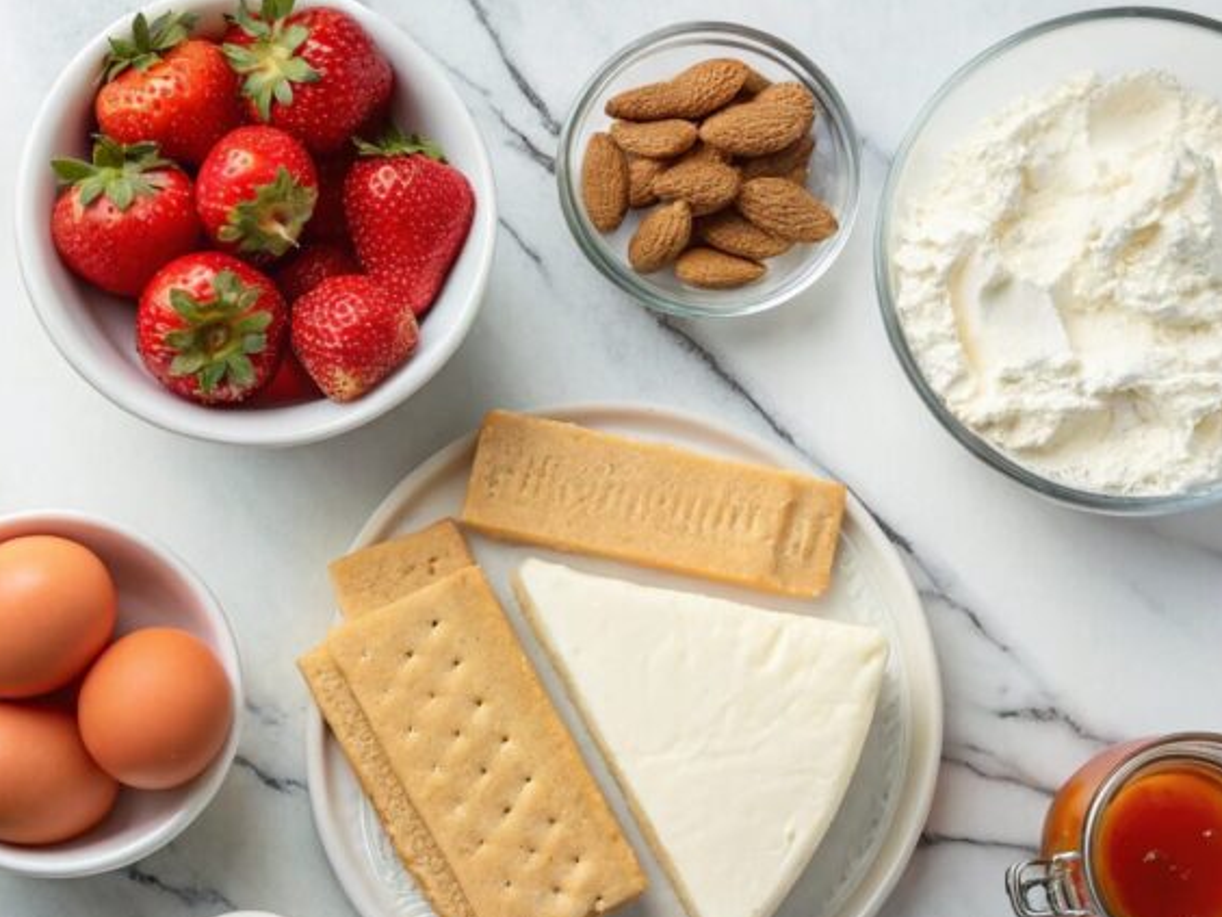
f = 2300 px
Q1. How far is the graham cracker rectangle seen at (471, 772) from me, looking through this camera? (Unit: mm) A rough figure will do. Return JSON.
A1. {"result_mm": 692}

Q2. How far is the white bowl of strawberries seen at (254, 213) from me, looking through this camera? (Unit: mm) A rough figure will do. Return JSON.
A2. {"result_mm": 637}

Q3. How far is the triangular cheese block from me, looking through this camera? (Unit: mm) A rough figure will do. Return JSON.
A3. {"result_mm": 687}

